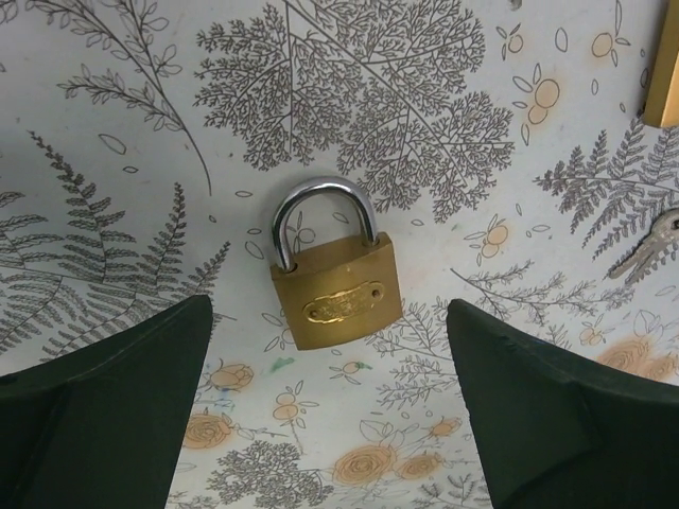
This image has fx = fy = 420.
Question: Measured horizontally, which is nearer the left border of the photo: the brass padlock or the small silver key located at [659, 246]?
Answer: the brass padlock

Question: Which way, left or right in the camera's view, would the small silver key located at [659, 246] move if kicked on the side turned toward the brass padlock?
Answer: right

